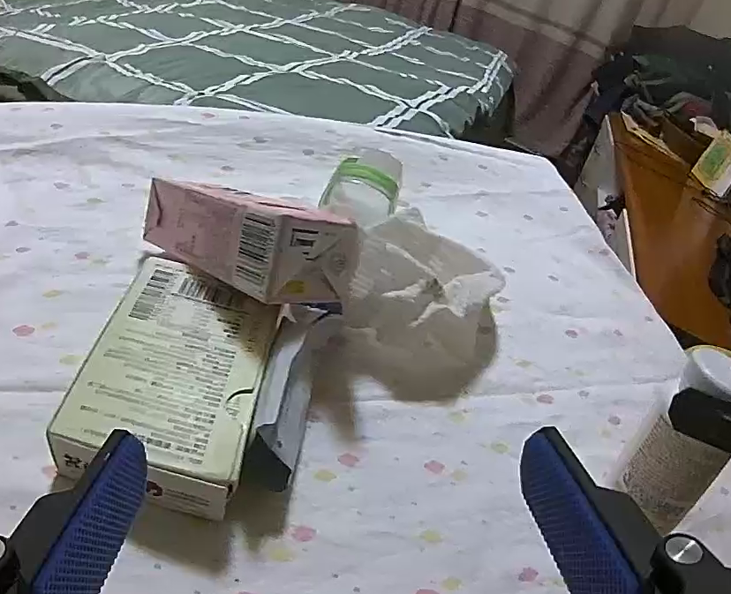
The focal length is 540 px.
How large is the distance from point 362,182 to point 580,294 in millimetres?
194

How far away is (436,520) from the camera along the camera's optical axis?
223mm

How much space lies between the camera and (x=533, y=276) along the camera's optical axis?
1.327 feet

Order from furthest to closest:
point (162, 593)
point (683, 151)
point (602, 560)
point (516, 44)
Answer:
point (516, 44) > point (683, 151) > point (162, 593) > point (602, 560)

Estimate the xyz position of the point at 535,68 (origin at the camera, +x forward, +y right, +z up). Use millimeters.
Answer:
(2734, 959, 1261)

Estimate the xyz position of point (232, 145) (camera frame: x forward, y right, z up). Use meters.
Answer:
(0.419, -0.106, 0.123)

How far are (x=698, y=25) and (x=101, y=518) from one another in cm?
337.7

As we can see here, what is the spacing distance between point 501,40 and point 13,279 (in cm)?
300.8

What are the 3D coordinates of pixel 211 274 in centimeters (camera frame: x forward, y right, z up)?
(26.0, -7.6, 1.1)

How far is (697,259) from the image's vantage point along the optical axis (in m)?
1.035

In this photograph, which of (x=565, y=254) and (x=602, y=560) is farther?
(x=565, y=254)

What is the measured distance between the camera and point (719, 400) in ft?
0.577

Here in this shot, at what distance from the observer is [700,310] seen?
0.853m

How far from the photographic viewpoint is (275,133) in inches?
17.33

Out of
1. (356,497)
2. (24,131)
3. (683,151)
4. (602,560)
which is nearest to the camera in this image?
(602,560)

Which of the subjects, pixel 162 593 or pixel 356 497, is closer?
pixel 162 593

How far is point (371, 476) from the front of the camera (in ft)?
0.763

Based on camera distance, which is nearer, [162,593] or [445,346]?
[162,593]

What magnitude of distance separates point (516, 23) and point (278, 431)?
305.6 centimetres

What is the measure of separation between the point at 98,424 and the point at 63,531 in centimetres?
11.5

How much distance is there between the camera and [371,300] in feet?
0.896

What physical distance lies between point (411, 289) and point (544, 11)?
2960mm

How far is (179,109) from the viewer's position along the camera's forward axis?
0.424 meters
